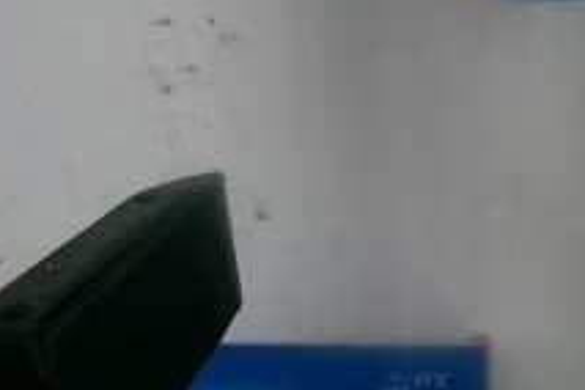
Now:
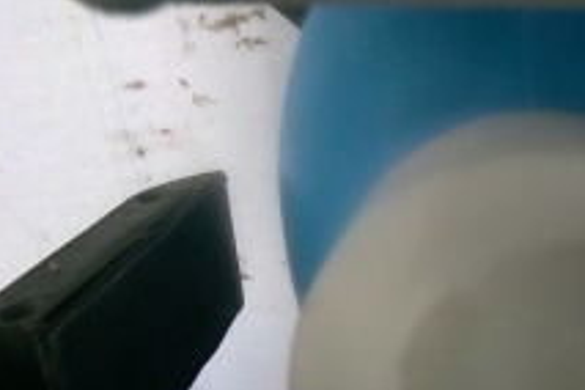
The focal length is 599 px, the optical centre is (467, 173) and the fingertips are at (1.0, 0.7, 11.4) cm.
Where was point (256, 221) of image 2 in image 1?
[277, 159]
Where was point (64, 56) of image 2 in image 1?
out of view
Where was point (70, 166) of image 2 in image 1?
[97, 102]
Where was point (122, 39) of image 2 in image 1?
out of view
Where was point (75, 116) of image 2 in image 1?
[103, 52]
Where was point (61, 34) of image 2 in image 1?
out of view
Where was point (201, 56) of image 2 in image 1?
out of view
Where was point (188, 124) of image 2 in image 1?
[214, 62]
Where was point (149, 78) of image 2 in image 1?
[177, 15]
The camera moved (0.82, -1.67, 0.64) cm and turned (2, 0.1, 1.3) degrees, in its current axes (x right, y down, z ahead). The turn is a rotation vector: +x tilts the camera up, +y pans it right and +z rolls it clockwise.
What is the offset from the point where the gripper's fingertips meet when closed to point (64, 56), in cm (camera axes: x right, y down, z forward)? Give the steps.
Same point in image 1: out of view, so can't triangulate
Depth: about 26.5 cm
Right of the camera: about -18.1 cm
Down from the camera: about -5.2 cm
Offset = (right, down, depth) - fingertips = (-18.1, -5.2, 26.5) - (1.0, 0.7, 11.4) = (-19.1, -5.9, 15.1) cm
Is that point where the fingertips would close? no
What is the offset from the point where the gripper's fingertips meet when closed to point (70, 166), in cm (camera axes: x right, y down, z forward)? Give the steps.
Same point in image 1: (97, 102)
Lens distortion: small
With the camera's turn undone = (97, 102) rotated by (-2, -0.1, -1.3) degrees = (95, 131)
Shift in y = 131 - 166 = -35 px
Pixels from centre = 131 - 173 = -42 px
Depth = (focal length * move down - pixels from centre * move ahead) / shift = (599 * (-1.67) - (-42) * 0.64) / (-35) = (-1000.33 - (-26.88)) / (-35) = -973.45 / (-35) = 27.8 cm
Right of the camera: about -18.7 cm
Down from the camera: about -0.3 cm
Offset = (right, down, depth) - fingertips = (-18.7, -0.3, 27.8) - (1.0, 0.7, 11.4) = (-19.7, -1.0, 16.4) cm
Is that point where the fingertips would close? no
